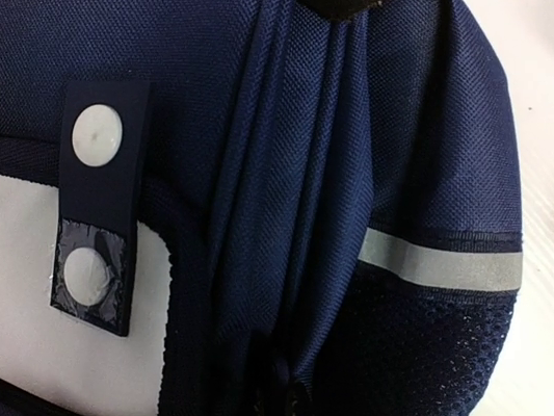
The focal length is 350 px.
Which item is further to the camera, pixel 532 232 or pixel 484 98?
pixel 532 232

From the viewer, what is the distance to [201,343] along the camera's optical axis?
0.329 feet

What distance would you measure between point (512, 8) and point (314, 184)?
142 millimetres

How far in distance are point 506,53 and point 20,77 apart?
0.21 meters

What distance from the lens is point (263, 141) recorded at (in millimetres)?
98

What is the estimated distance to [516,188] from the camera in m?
0.10

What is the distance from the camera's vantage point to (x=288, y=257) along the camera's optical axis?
0.10m

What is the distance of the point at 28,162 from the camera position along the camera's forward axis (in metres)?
0.12

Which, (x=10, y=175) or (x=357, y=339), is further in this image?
(x=10, y=175)

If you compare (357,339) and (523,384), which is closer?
(357,339)

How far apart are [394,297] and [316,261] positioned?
27 millimetres

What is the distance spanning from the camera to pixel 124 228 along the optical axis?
0.11 metres

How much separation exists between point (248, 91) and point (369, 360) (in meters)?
0.09

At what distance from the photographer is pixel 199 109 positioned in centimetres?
10.8

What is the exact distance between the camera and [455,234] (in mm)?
92

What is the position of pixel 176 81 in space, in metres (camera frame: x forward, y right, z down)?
(0.109, -0.033, -0.042)

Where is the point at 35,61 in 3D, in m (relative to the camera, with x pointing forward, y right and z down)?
(0.113, -0.098, -0.060)

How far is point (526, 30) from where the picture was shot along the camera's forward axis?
0.417 ft

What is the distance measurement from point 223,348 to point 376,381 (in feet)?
0.15

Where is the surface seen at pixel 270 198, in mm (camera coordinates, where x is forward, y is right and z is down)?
(99, -2, -3)

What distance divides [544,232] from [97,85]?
0.622 feet
